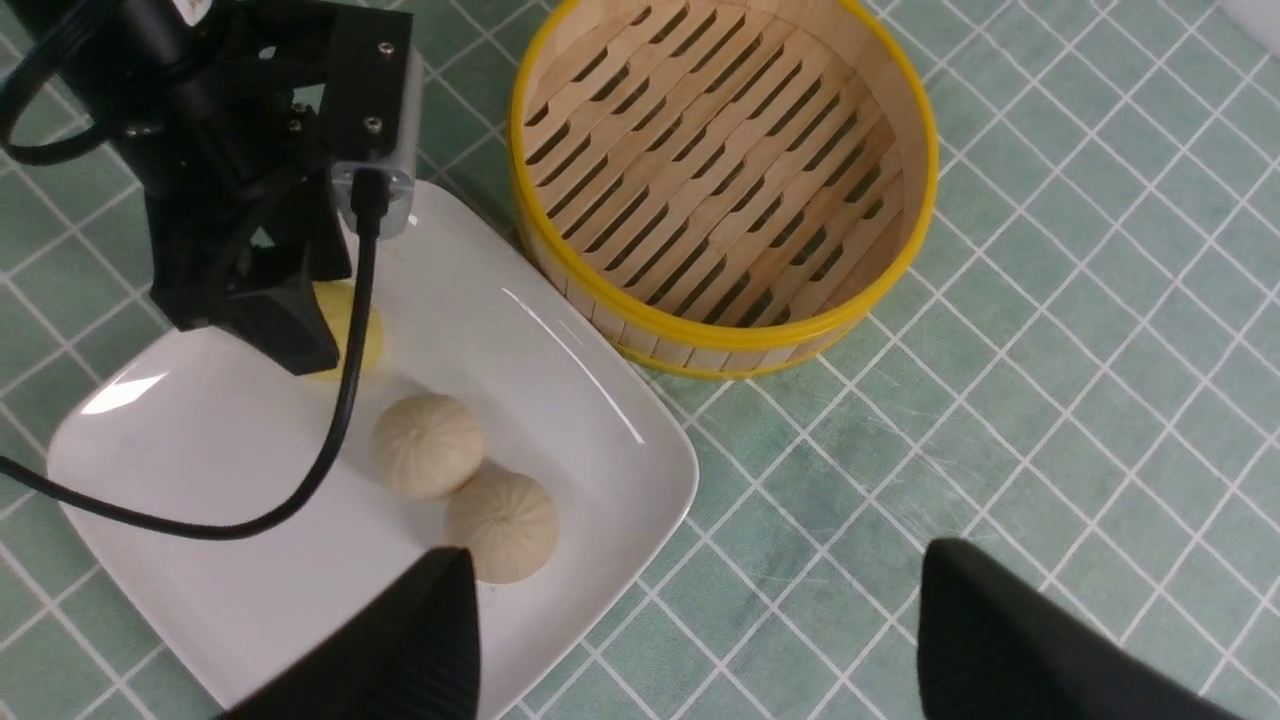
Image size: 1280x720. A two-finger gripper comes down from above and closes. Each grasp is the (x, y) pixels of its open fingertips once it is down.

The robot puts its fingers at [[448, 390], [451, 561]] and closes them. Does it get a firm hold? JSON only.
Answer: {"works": true}

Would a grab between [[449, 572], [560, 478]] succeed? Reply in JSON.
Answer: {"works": true}

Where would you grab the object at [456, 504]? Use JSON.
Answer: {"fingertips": [[417, 544], [513, 442]]}

